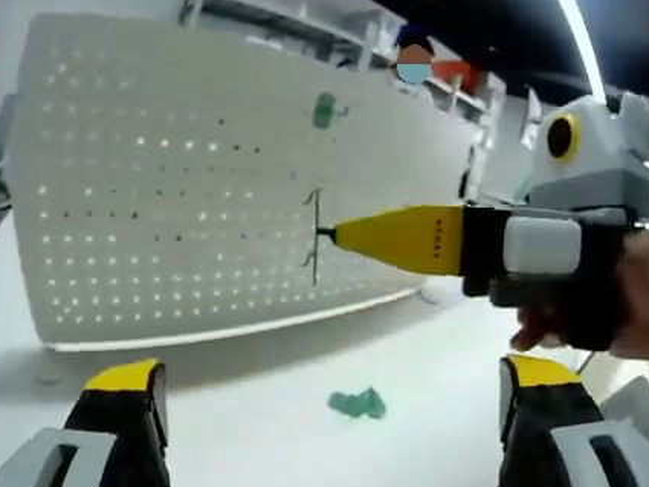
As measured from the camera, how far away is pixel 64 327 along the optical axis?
285 millimetres

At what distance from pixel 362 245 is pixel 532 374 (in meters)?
0.079

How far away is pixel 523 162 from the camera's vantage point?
14.592 ft

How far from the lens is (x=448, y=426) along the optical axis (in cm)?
34.6

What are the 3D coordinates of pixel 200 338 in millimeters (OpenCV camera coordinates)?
(-167, 131, 408)

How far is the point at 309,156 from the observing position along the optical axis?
0.387 meters

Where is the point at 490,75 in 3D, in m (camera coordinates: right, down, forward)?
(2.624, -2.572, 4.105)

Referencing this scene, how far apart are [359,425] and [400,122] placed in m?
0.416

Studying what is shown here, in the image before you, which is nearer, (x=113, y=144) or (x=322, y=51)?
(x=113, y=144)

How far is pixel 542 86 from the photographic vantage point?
3.989 meters

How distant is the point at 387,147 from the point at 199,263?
305 mm

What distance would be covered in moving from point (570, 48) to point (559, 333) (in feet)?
14.821

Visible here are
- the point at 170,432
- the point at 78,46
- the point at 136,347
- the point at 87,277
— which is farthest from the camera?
the point at 136,347

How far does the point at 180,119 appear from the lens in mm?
280

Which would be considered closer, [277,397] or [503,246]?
[503,246]

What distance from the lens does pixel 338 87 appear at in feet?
1.198

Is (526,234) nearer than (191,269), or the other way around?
(526,234)

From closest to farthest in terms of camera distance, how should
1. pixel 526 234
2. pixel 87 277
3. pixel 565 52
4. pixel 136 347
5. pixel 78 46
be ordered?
1. pixel 526 234
2. pixel 78 46
3. pixel 87 277
4. pixel 136 347
5. pixel 565 52

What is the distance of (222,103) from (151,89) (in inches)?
2.98

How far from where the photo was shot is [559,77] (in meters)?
3.450

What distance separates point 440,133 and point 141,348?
573 millimetres

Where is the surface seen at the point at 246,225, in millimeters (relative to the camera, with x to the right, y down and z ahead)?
(-93, -21, 379)

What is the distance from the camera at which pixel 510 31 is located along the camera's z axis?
2.802 meters
